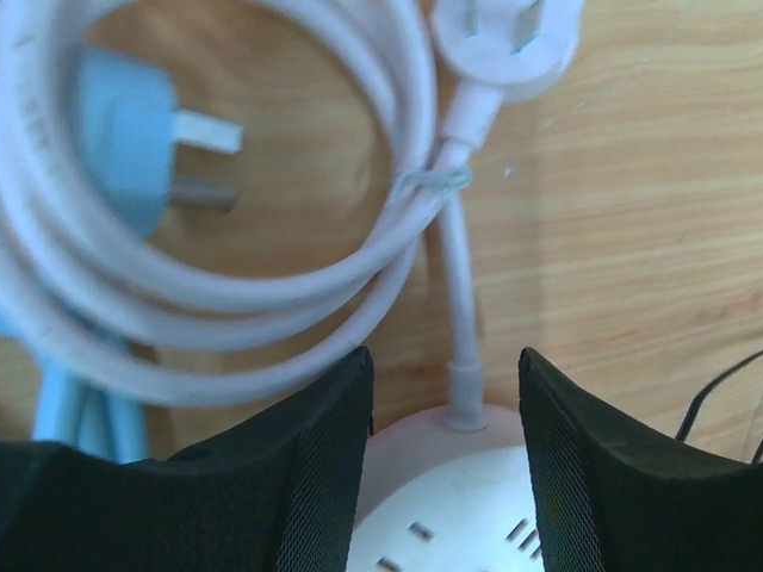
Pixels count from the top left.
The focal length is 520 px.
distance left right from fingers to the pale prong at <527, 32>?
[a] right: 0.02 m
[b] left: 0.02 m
a
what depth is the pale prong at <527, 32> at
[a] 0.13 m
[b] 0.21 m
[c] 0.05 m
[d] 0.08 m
a
